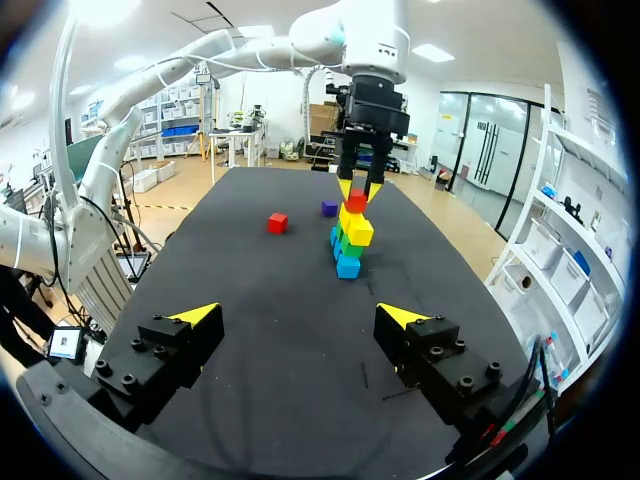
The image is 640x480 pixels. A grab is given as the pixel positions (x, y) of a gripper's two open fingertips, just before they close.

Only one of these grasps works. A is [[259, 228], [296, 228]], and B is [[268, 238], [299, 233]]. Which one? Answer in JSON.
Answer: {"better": "A", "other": "misses"}

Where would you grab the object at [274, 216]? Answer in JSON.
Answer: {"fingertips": [[266, 224], [289, 229]]}

